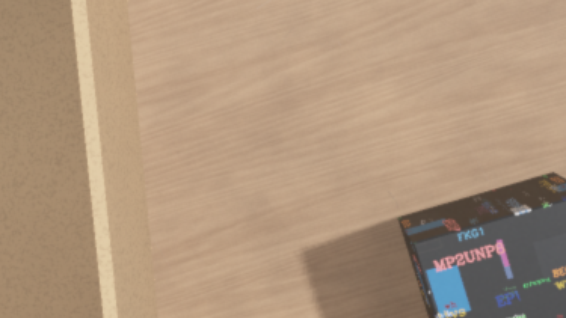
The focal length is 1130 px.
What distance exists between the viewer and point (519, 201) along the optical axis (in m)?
0.517

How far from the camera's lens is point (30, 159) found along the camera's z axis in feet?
1.824

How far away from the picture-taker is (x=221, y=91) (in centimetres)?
55.5

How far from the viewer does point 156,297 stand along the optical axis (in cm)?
56.8

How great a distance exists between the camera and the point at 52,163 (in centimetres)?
55.6
